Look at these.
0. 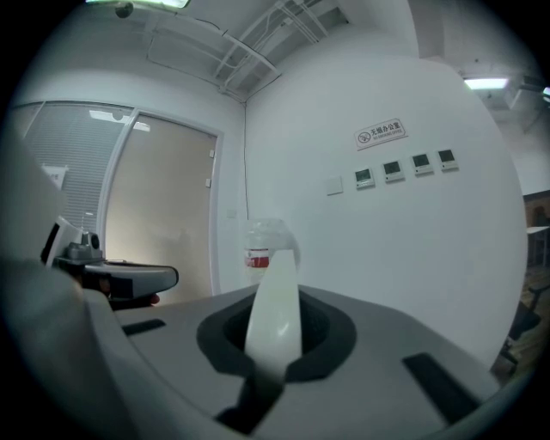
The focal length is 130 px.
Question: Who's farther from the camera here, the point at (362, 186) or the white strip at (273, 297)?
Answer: It would be the point at (362, 186).

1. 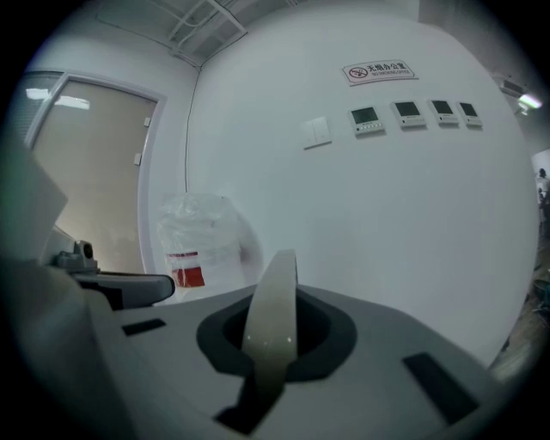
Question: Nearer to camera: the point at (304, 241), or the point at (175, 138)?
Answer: That would be the point at (304, 241).

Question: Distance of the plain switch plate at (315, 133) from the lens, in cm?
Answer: 33.9 cm.

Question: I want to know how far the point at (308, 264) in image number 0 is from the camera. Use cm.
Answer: Close to 70.3 cm.

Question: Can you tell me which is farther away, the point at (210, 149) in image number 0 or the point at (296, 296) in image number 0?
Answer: The point at (210, 149) in image number 0 sits farther back.

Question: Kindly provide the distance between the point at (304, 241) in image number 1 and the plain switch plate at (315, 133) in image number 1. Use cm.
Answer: 32.8 cm or so.

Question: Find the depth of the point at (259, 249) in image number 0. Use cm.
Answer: Close to 65.3 cm.

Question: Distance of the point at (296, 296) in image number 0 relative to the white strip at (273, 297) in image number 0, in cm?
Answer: Somewhere around 1.3 cm.

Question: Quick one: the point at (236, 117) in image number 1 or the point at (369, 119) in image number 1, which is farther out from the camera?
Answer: The farther one is the point at (236, 117) in image number 1.

